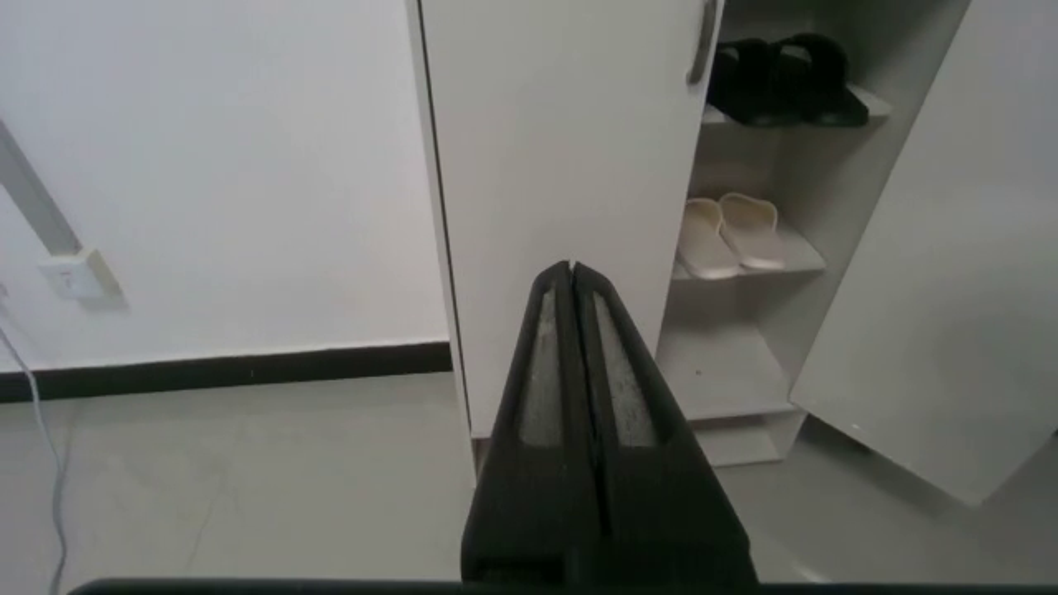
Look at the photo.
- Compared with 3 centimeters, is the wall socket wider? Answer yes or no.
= Yes
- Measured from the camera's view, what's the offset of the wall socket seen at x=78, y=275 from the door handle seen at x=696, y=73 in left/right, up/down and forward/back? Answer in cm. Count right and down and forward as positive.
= -77.6, +14.7, +32.9
